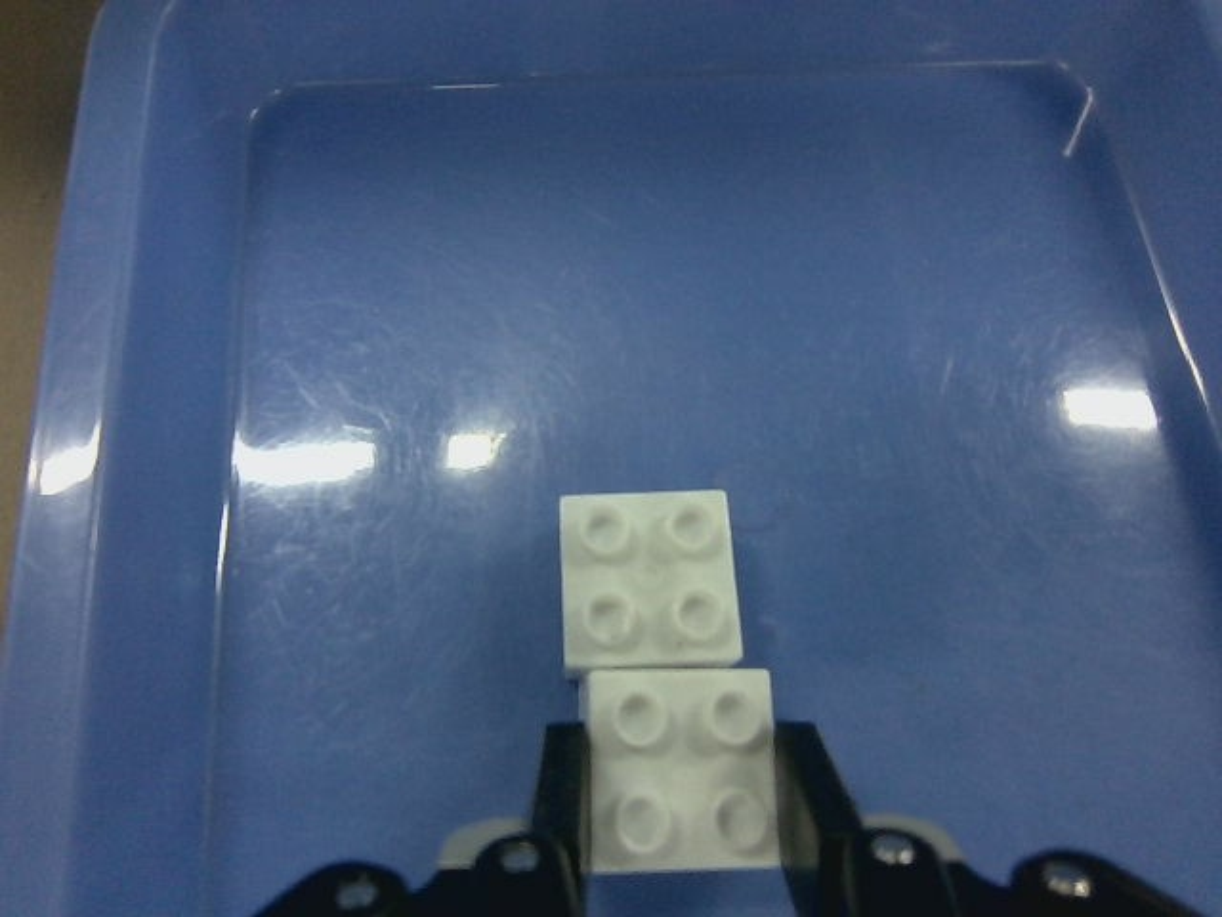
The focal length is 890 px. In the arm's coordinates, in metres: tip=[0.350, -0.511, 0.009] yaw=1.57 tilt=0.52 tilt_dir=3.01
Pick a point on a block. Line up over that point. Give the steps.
Block: at (646, 558)
Where the gripper would land: (680, 778)
Offset right in the picture: about -0.006 m
Offset up in the picture: about 0.037 m
Picture right, in the arm's axes = (cos(yaw), sin(yaw)) = (cos(1.57), sin(1.57)) = (0.001, 1.000)
Picture up, in the arm's axes = (-sin(yaw), cos(yaw)) = (-1.000, 0.001)
Move = offset right * picture right + offset up * picture up = -0.006 * (0.001, 1.000) + 0.037 * (-1.000, 0.001) = (-0.037, -0.006) m
Goal = tip + move = (0.350, -0.511) + (-0.037, -0.006) = (0.313, -0.517) m
Distance to move = sqrt((-0.037)^2 + (-0.006)^2) = 0.037 m
Lined up already (within 0.02 m)? 0.037 >= 0.02, so no
